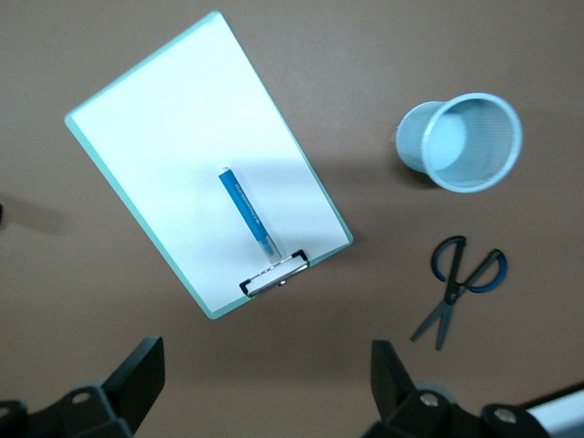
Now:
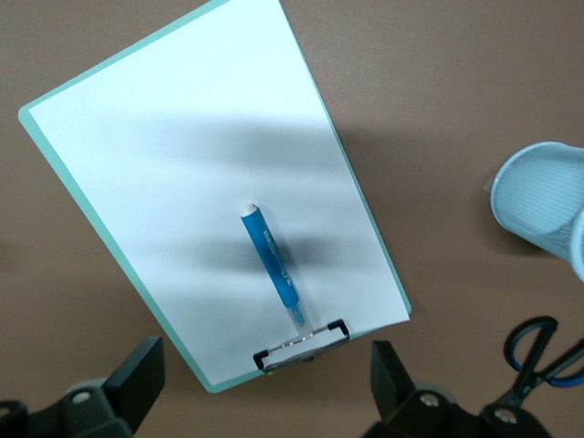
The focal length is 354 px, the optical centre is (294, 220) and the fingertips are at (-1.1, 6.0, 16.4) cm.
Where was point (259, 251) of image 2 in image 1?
[234, 199]
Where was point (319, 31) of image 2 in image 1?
[258, 43]
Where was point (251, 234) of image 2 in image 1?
[226, 187]
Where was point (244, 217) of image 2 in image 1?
[220, 175]
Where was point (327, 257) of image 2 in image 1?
[283, 201]
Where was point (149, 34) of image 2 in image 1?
[145, 57]
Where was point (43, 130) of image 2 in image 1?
[81, 129]
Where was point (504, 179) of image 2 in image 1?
[400, 131]
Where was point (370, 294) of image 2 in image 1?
[319, 227]
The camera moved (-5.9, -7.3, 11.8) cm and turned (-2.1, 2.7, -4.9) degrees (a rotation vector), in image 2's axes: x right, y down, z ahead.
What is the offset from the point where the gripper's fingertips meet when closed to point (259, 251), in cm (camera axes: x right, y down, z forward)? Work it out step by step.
In image 1: (234, 199)
Lens distortion: small
Without the rotation = (234, 199) rotated by (2.1, -2.7, 4.9) degrees = (219, 180)
Parallax in y = 180 - 251 = -71 px
Pixels from centre = 180 - 220 = -40 px
Depth = (focal length * move down - pixels from centre * move ahead) / parallax = (354 * (-7.3) - (-40) * 11.8) / (-71) = (-2584.2 - (-472)) / (-71) = -2112.2 / (-71) = 29.7 cm
Right of the camera = (x - centre x) * depth / focal length = (259 - 294) * 29.7 / 354 = -2.9 cm
Down from the camera = (y - centre y) * depth / focal length = (251 - 220) * 29.7 / 354 = 2.6 cm
Offset = (right, down, depth) - fingertips = (-2.9, 2.6, 29.7) - (-1.1, 6.0, 16.4) = (-1.8, -3.4, 13.3) cm
Between the fingers? no
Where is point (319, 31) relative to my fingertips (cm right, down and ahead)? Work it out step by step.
In image 1: (258, 43)
Lens distortion: small
Without the rotation = (258, 43) rotated by (2.1, -2.7, 4.9) degrees = (256, 22)
Parallax in x = 256 - 319 = -63 px
Pixels from centre = 256 - 294 = -38 px
Depth = (focal length * move right - pixels from centre * move ahead) / parallax = (354 * (-5.9) - (-38) * 11.8) / (-63) = (-2088.6 - (-448.4)) / (-63) = -1640.2 / (-63) = 26.0 cm
Right of the camera = (x - centre x) * depth / focal length = (319 - 294) * 26.0 / 354 = 1.8 cm
Down from the camera = (y - centre y) * depth / focal length = (31 - 220) * 26.0 / 354 = -13.9 cm
Offset = (right, down, depth) - fingertips = (1.8, -13.9, 26.0) - (-1.1, 6.0, 16.4) = (2.9, -19.9, 9.6) cm
Between the fingers? no
